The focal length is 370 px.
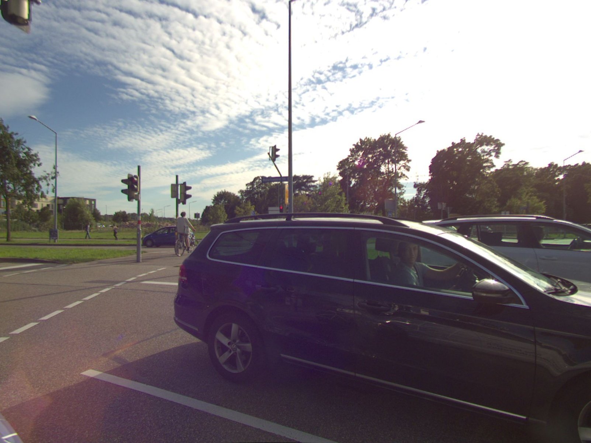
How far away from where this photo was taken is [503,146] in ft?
193

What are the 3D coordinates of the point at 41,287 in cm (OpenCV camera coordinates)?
(-592, 151, 824)

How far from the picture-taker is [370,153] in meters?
73.7

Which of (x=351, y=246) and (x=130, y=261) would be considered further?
(x=130, y=261)

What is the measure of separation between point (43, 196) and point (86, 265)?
25880 millimetres

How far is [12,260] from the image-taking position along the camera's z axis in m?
13.2

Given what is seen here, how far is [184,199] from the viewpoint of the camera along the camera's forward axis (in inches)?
635

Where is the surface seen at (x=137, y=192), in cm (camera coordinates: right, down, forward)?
(-572, -104, 1303)

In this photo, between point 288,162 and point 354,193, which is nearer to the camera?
point 288,162

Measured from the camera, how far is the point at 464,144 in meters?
64.5

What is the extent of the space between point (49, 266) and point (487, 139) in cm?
6270

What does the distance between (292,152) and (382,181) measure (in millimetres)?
64325

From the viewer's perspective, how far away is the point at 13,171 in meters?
30.2

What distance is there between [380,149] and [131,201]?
218 feet

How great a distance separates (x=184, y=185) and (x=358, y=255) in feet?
48.0

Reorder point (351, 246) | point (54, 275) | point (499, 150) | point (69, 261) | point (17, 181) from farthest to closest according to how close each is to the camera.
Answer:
point (499, 150) → point (17, 181) → point (69, 261) → point (54, 275) → point (351, 246)

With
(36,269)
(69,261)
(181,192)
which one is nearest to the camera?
(36,269)

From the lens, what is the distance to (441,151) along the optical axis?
216 feet

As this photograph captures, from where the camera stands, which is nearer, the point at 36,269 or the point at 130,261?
the point at 36,269

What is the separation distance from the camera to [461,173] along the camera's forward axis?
6163cm

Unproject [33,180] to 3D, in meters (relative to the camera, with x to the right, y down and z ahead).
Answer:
(-23.39, -3.58, 31.49)

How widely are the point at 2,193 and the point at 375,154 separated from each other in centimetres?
6084

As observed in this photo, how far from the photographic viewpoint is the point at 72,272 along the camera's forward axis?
10675mm
